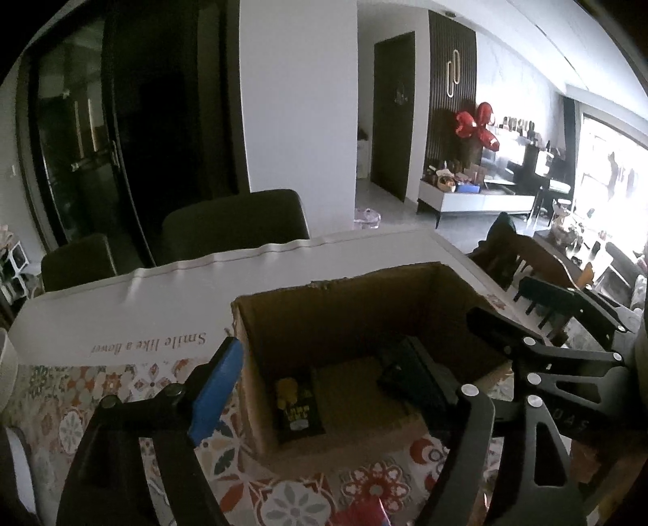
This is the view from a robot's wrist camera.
Which one is more in the foreground, pixel (402, 173) or pixel (257, 257)? Answer in JSON.
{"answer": "pixel (257, 257)"}

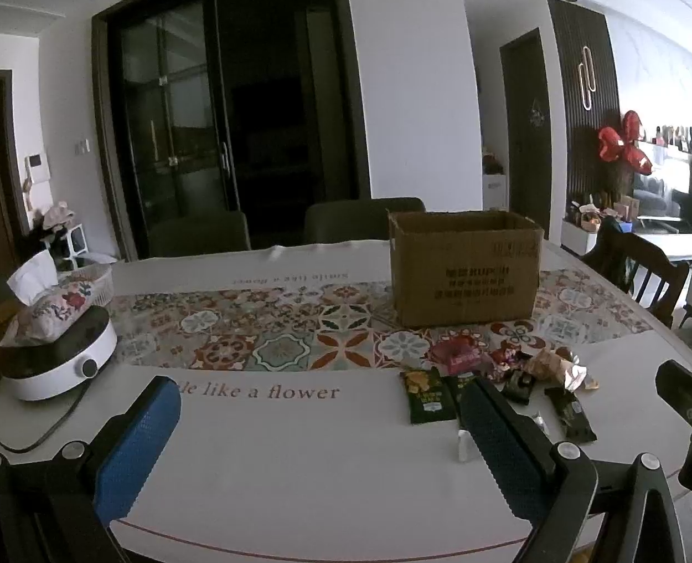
Which one is more in the foreground, pixel (96, 172) or pixel (231, 234)? Answer in JSON.
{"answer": "pixel (231, 234)"}

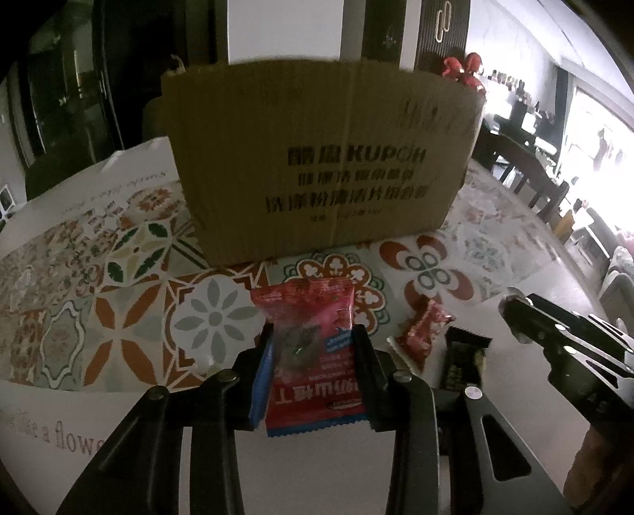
Which one is more in the foreground, pixel (162, 316) or pixel (272, 77)? Answer in JSON.
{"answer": "pixel (272, 77)"}

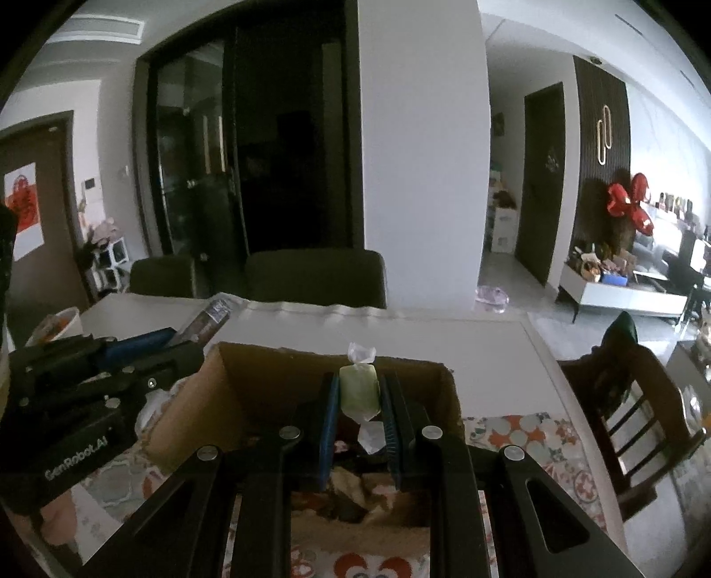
Which one is more in the foreground, pixel (192, 414) or pixel (489, 426)? Answer in JSON.
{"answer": "pixel (192, 414)"}

